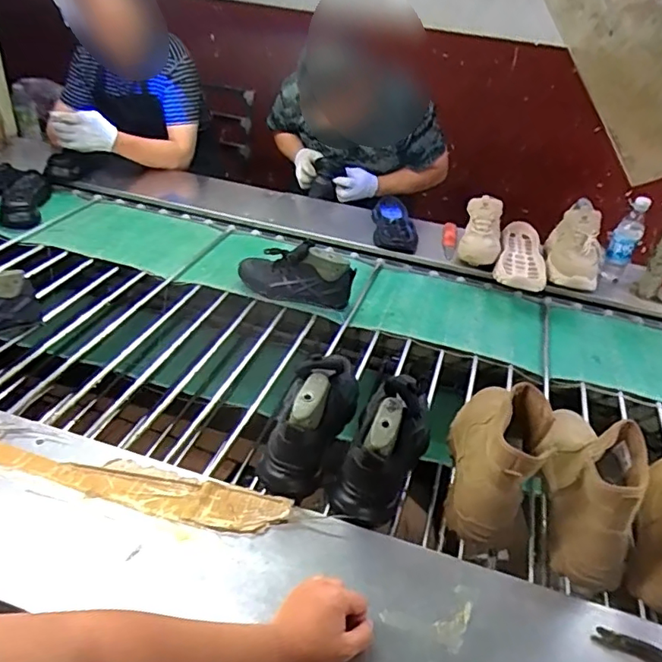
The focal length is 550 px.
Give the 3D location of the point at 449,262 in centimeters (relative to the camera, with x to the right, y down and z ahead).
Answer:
(32.1, -18.7, 149.1)

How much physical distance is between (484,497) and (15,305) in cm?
95.1

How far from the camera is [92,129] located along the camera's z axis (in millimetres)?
1720

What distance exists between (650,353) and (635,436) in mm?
666

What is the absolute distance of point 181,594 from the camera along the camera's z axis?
647 millimetres

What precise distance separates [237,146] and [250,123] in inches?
8.16

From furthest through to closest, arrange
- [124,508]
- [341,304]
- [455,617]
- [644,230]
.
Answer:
[644,230] → [341,304] → [124,508] → [455,617]

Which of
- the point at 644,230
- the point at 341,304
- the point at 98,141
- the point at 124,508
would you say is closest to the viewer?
the point at 124,508

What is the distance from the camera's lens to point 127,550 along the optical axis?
69.2cm

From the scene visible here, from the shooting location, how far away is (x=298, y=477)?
2.629 feet

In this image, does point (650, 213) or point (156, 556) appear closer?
point (156, 556)

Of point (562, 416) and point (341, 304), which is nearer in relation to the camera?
point (562, 416)

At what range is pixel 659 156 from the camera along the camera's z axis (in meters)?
0.329

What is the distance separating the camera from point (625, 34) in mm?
290

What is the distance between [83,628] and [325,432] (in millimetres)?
463

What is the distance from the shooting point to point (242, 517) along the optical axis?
0.737 meters

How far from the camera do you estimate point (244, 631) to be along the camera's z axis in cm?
53.0

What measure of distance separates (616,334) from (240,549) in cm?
105.8

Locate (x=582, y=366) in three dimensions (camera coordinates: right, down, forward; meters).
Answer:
(0.543, 0.076, 1.183)

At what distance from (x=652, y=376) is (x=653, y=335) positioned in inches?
7.92

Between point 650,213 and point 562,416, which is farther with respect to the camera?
point 650,213

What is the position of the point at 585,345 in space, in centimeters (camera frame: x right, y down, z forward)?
(58.5, 3.2, 125.9)

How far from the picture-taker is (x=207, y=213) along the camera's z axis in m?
1.639
